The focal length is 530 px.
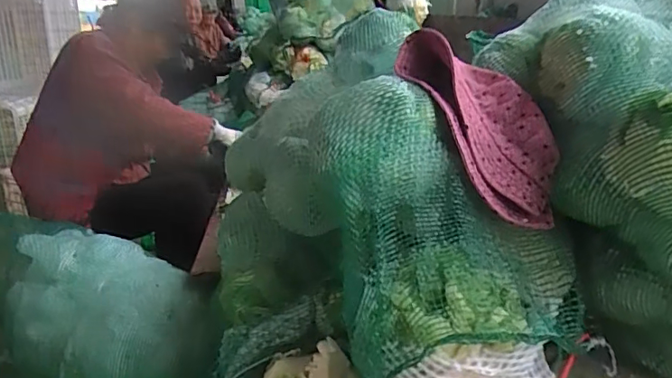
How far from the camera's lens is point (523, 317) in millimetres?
616

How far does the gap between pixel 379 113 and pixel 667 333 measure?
1.675 ft

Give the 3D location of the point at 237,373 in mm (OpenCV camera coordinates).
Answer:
(-149, 279, 793)

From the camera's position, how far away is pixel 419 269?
0.62 metres

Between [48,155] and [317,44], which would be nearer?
[48,155]

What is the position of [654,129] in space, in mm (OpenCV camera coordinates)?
(334, -62, 552)

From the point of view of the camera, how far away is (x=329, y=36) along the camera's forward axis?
98.85 inches

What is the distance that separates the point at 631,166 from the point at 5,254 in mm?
1371

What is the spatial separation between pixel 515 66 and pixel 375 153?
30.4 centimetres

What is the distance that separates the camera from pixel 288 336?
0.79m

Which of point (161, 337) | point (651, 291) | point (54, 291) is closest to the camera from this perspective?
point (651, 291)

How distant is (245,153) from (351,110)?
1.318 ft

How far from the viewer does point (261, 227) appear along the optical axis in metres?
0.93

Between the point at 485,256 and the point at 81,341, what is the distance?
2.877 feet

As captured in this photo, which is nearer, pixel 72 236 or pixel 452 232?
pixel 452 232

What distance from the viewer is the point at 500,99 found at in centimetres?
76.3

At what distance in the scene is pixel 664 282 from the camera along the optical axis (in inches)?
27.42

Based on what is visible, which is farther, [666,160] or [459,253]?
[459,253]

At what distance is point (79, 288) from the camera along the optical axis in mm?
1149

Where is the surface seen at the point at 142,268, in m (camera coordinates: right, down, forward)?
(-0.451, 0.184, 1.223)

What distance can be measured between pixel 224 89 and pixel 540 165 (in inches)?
92.00

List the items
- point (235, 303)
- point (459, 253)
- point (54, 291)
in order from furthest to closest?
point (54, 291) > point (235, 303) > point (459, 253)

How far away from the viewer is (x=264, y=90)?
2570mm
